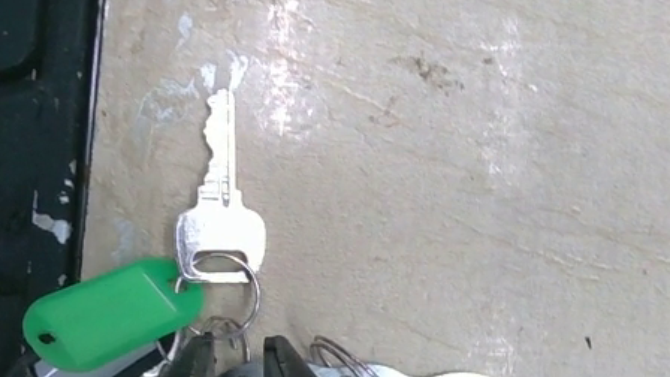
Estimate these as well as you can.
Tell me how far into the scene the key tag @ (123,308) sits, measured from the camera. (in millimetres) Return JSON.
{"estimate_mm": 156}
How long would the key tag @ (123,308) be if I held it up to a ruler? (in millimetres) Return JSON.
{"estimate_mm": 40}
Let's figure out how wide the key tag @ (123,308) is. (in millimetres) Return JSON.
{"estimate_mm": 19}
